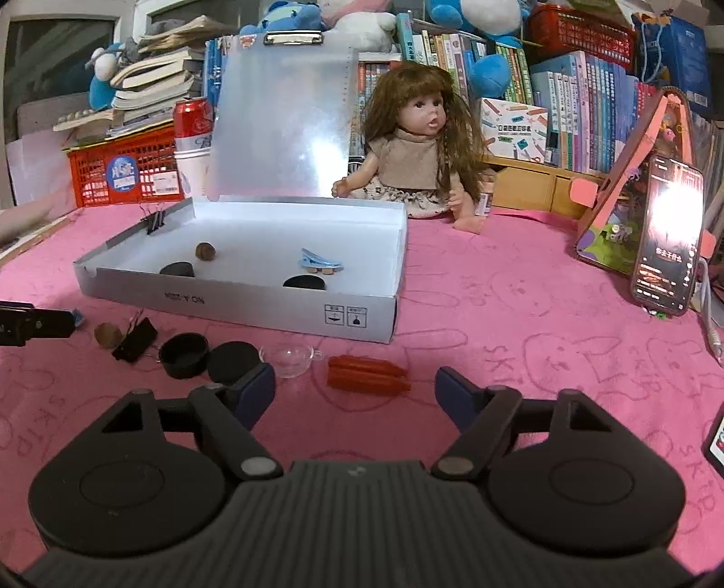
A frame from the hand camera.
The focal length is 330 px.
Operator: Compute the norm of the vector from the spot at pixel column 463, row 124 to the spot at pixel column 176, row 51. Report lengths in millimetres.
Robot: The distance is about 503 mm.
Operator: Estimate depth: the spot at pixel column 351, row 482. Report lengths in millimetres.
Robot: The depth is 52 mm.
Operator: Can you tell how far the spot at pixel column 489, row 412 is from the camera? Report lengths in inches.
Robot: Roughly 3.0 in.
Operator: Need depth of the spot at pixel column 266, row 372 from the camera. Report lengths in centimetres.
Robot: 11.5 cm or so.
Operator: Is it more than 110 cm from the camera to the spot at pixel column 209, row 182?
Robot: nope
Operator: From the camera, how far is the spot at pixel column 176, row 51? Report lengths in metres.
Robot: It's 0.421 m away.
